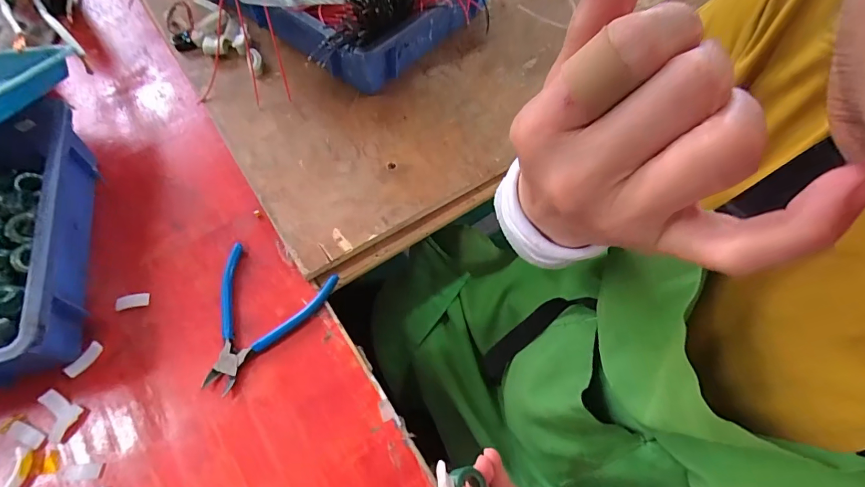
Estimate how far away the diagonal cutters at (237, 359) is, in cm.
41.9
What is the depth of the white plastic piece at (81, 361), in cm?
40.4
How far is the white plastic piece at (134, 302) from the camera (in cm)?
43.0
